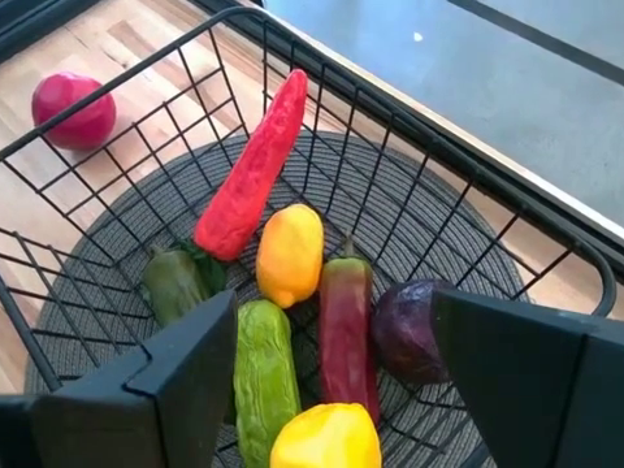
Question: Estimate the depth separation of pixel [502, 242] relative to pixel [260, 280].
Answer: Approximately 0.047 meters

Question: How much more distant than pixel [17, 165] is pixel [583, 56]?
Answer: Approximately 1.274 meters

